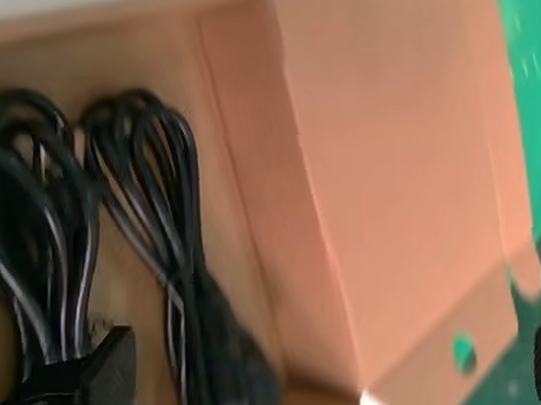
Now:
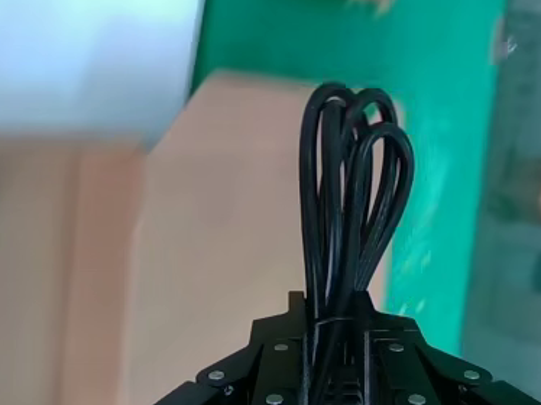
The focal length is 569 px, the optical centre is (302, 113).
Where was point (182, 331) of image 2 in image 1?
[376, 96]
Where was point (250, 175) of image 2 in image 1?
out of view
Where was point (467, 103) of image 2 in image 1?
out of view
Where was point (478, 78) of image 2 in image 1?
out of view
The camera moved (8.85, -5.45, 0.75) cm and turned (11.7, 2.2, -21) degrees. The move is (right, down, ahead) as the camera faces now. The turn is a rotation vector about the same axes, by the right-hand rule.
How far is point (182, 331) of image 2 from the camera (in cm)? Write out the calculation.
Match in image 1: (376, 96)
Lens distortion: small
Without the rotation = (376, 96) rotated by (-11.7, -2.2, 21) degrees = (335, 235)
Parallax in x = 335 - 182 = 153 px
Pixels from centre = 335 - 302 = 33 px
Depth = (focal length × move right - pixels from centre × move ahead) / parallax = (569 × 8.85 - 33 × 0.75) / 153 = (5035.65 - 24.75) / 153 = 5010.9 / 153 = 32.8 cm
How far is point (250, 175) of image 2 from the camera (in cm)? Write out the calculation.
Match in image 1: out of view, so can't triangulate
Depth ≈ 34.8 cm
